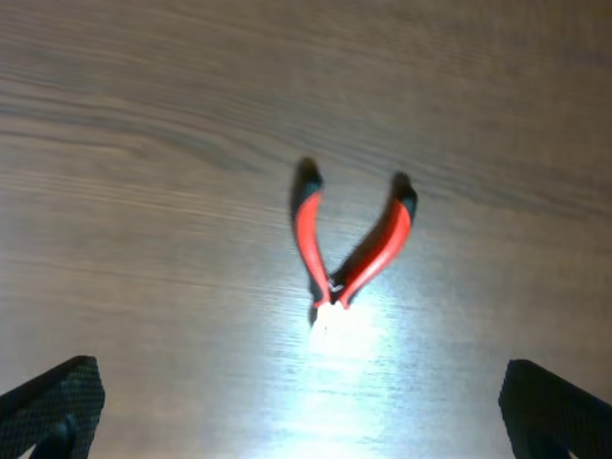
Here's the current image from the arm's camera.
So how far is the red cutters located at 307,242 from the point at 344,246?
They're about 2.9 centimeters apart.

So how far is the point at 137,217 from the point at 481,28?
They're about 20.7 centimeters apart.

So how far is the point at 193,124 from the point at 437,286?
They're about 18.0 centimeters apart.

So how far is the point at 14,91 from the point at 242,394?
They're about 22.7 centimeters apart.

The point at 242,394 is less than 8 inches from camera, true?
no

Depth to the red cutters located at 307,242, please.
It's 23.2 centimeters away.

